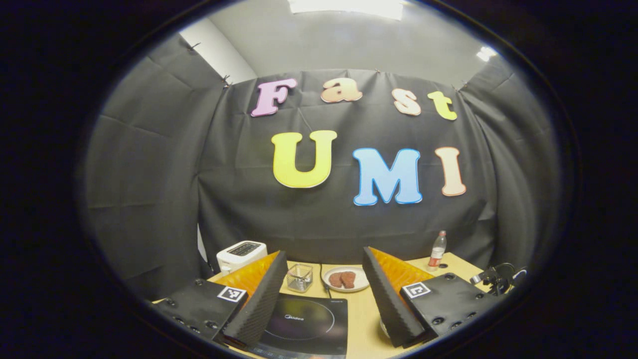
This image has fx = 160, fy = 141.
The spot at pixel (x=410, y=282) sits 2.8 inches from the camera.
The spot at pixel (x=328, y=112) has a depth from the camera of 34.0 inches.
The spot at pixel (x=417, y=139) is at a depth of 30.5 inches.
The distance between the lens and the spot at pixel (x=252, y=84) is 38.3 inches.
The camera sees the spot at pixel (x=206, y=181) at a depth of 33.2 inches.
In camera coordinates, the spot at pixel (x=376, y=172) has a depth of 31.0 inches.
The depth of the spot at pixel (x=356, y=134) is 32.6 inches.
